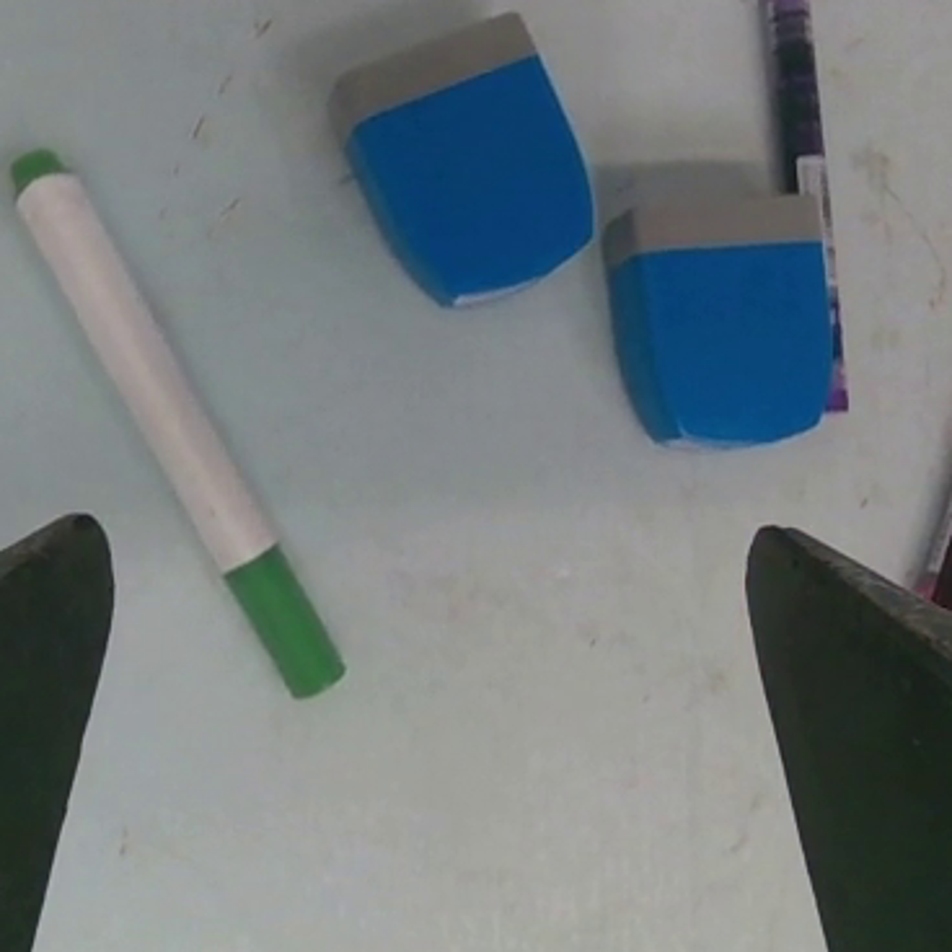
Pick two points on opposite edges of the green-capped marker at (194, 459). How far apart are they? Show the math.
True size ≈ 12.3 cm
Edge pixels: (26, 154), (321, 688)
Size in pixels = √((321 − 26)² + (688 − 154)²) = 610 px
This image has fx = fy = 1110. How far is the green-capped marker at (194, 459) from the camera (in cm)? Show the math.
Depth = focal length × true size ÷ size in pixels = 1110 × 12.3 ÷ 610 = 22.4 cm
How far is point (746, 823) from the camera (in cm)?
24.6
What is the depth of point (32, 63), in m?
0.23
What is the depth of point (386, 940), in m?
0.23
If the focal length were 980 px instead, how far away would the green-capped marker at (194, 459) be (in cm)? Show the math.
Depth = focal length × true size ÷ size in pixels = 980 × 12.3 ÷ 610 = 19.8 cm
